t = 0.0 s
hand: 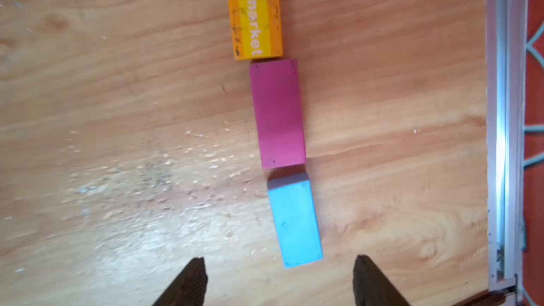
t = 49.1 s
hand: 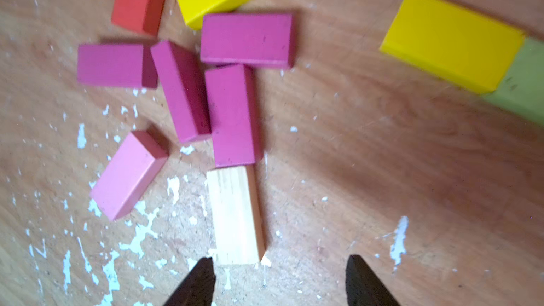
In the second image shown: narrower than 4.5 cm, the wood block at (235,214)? Yes
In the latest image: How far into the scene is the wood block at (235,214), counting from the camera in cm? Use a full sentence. The wood block at (235,214) has a depth from the camera of 16.2 cm.
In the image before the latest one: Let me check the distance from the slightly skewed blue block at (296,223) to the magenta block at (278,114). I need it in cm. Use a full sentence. The slightly skewed blue block at (296,223) and the magenta block at (278,114) sit about 7.1 cm from each other.
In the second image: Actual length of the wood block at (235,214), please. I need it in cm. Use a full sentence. From one end to the other, the wood block at (235,214) is roughly 6.2 cm.
